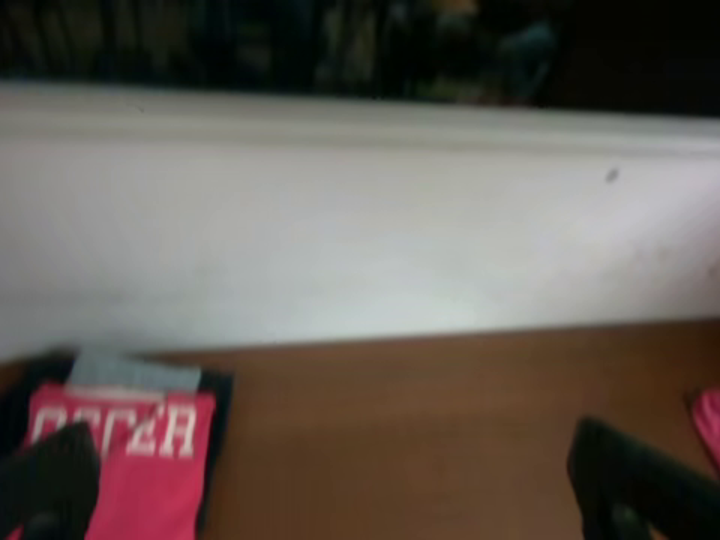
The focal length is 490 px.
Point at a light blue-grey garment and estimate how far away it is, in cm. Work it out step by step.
Location: (104, 368)
Endpoints: (73, 366), (200, 375)
Size in pixels = √((200 - 73)² + (375 - 366)²) = 127 px
Real size ≈ 15.1 cm
Depth = focal length × real size / size in pixels = 490 × 15.1 / 127 = 58.3 cm
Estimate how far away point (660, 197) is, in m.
0.689
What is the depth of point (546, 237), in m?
0.709
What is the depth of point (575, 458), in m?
0.094
